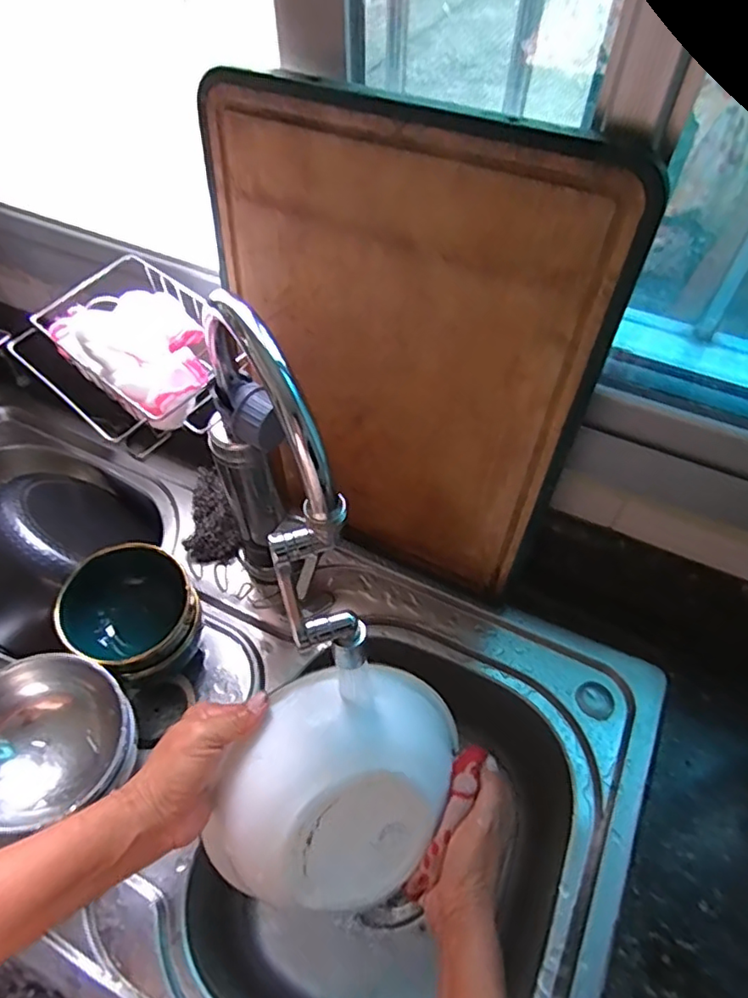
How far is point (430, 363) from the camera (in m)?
0.465
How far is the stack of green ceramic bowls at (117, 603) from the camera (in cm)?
52.9
